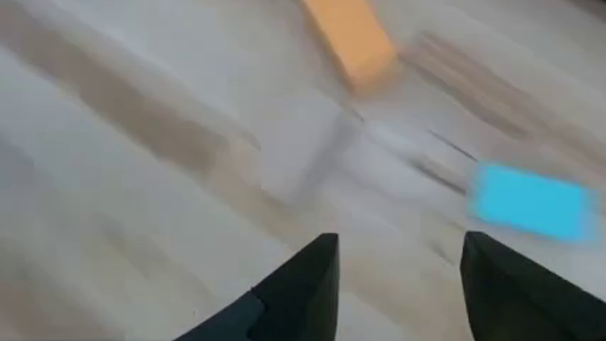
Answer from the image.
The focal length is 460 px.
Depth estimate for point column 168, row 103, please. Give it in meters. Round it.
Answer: 0.29
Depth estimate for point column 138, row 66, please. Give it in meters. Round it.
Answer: 0.30
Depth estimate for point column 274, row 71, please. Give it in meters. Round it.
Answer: 0.29
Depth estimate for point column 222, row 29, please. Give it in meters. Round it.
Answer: 0.30
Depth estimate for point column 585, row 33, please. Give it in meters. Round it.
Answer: 0.26
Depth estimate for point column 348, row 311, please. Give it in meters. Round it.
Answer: 0.25
